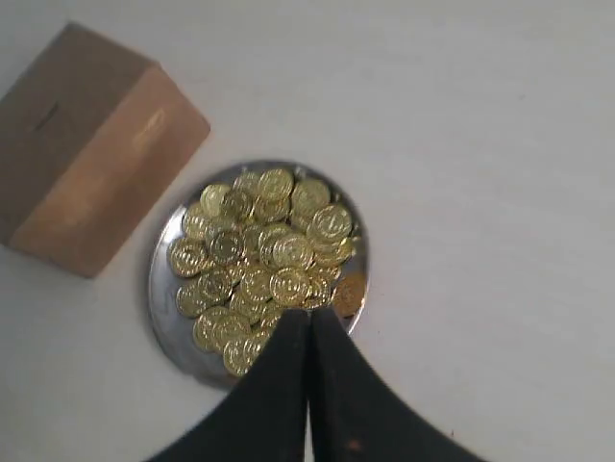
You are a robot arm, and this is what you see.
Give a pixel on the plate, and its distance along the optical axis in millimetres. <163, 319>, 409 mm
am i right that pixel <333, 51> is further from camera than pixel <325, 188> Yes.
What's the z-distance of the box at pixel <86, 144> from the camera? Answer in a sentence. From where the picture was taken, the box at pixel <86, 144> is about 378 mm away.
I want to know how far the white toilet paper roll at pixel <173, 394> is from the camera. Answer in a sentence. No white toilet paper roll in view, so I can't say.
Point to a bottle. I don't see any bottle in this image.
